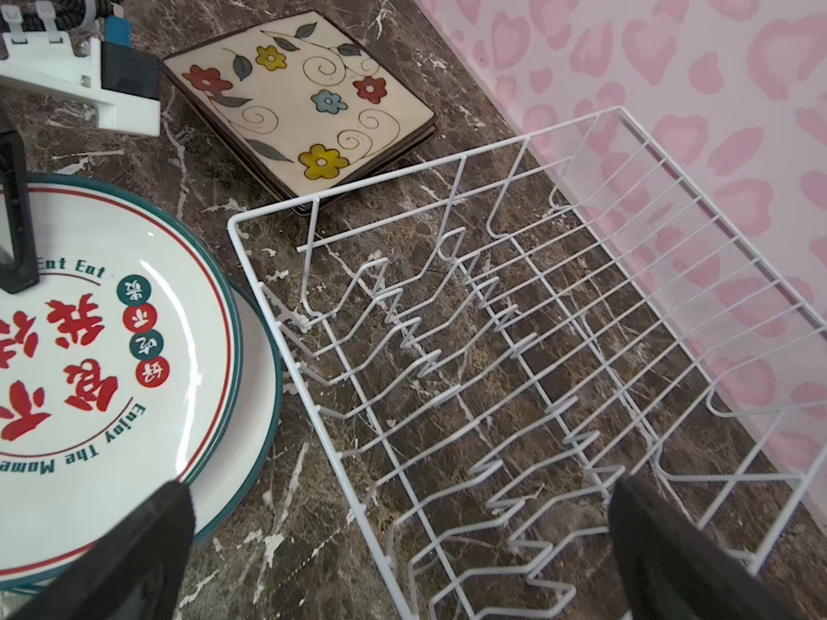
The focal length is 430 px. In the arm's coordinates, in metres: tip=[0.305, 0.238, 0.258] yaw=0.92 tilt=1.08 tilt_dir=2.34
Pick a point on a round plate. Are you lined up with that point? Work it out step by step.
Round plate: pixel (2, 418)
Going straight down, the gripper lands at: (299, 548)
Offset right in the image ~ -0.173 m
Offset up in the image ~ 0.051 m
Image right, in the arm's axes = (cos(yaw), sin(yaw)) = (cos(0.92), sin(0.92)) = (0.606, 0.796)
Image up, in the arm's axes = (-sin(yaw), cos(yaw)) = (-0.796, 0.606)
Move = offset right * image right + offset up * image up = -0.173 * (0.606, 0.796) + 0.051 * (-0.796, 0.606) = (-0.145, -0.107) m
Goal = tip + move = (0.305, 0.238) + (-0.145, -0.107) = (0.160, 0.131) m
Distance to move = sqrt((-0.145)**2 + (-0.107)**2) = 0.180 m
Lined up (within 0.02 m)? 0.180 >= 0.02, so no
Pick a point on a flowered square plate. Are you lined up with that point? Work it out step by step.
Flowered square plate: pixel (291, 89)
Going straight down, the gripper lands at: (299, 548)
Offset right in the image ~ -0.068 m
Offset up in the image ~ 0.390 m
Image right, in the arm's axes = (cos(yaw), sin(yaw)) = (cos(0.92), sin(0.92)) = (0.606, 0.796)
Image up, in the arm's axes = (-sin(yaw), cos(yaw)) = (-0.796, 0.606)
Move = offset right * image right + offset up * image up = -0.068 * (0.606, 0.796) + 0.390 * (-0.796, 0.606) = (-0.352, 0.182) m
Goal = tip + move = (0.305, 0.238) + (-0.352, 0.182) = (-0.047, 0.420) m
Distance to move = sqrt((-0.352)**2 + 0.182**2) = 0.396 m
Lined up (within 0.02 m)? 0.396 >= 0.02, so no
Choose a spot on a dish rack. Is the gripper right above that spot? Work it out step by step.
Dish rack: pixel (537, 330)
Going straight down, the gripper lands at: (299, 548)
Offset right in the image ~ 0.217 m
Offset up in the image ~ 0.183 m
Image right, in the arm's axes = (cos(yaw), sin(yaw)) = (cos(0.92), sin(0.92)) = (0.606, 0.796)
Image up, in the arm's axes = (-sin(yaw), cos(yaw)) = (-0.796, 0.606)
Move = offset right * image right + offset up * image up = 0.217 * (0.606, 0.796) + 0.183 * (-0.796, 0.606) = (-0.014, 0.284) m
Goal = tip + move = (0.305, 0.238) + (-0.014, 0.284) = (0.291, 0.522) m
Distance to move = sqrt((-0.014)**2 + 0.284**2) = 0.284 m
Lined up (within 0.02 m)? 0.284 >= 0.02, so no
